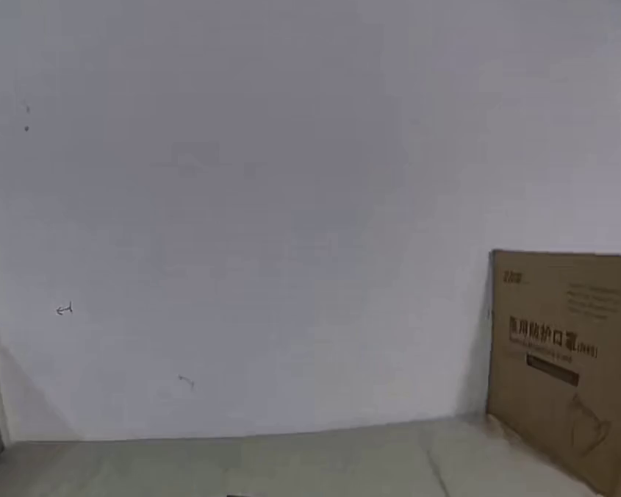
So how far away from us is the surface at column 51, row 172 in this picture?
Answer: The estimated depth of the surface at column 51, row 172 from the camera is 99.9 cm.
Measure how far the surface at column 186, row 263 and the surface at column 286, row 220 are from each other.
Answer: Straight-line distance, the surface at column 186, row 263 to the surface at column 286, row 220: 28.6 cm.
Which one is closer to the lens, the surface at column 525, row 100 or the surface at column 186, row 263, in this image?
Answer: In the comparison between the surface at column 525, row 100 and the surface at column 186, row 263, the closer to the camera is the surface at column 186, row 263.
